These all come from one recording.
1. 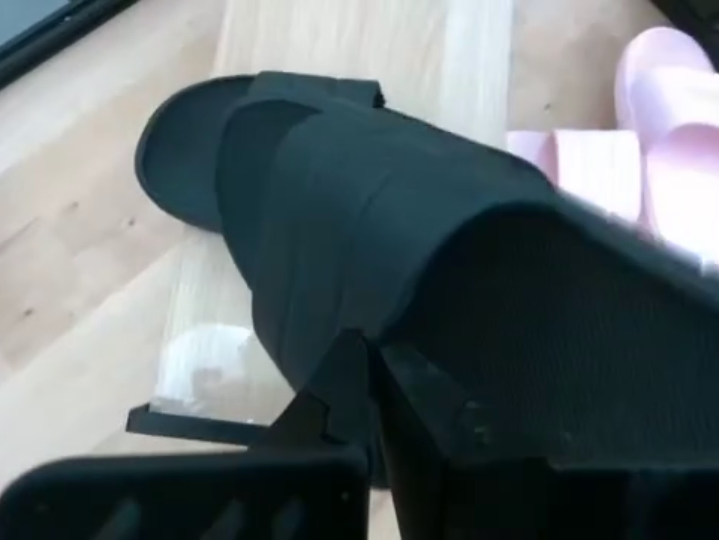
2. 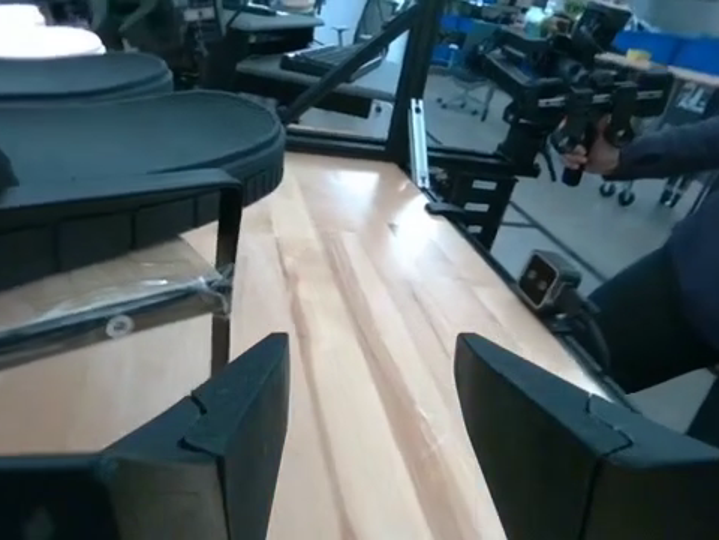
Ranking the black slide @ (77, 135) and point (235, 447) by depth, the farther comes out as the black slide @ (77, 135).
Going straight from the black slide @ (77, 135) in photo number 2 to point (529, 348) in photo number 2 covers 367 millimetres.
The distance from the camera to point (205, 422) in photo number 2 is 65 millimetres.
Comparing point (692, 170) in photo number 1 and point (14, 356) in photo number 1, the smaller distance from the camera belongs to point (14, 356) in photo number 1.
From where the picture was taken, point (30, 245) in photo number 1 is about 397 millimetres away.
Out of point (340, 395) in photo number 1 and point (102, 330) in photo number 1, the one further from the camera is point (102, 330) in photo number 1.
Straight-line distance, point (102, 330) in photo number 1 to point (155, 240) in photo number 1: 88 millimetres.
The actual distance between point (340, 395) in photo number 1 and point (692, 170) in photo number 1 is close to 501 millimetres.
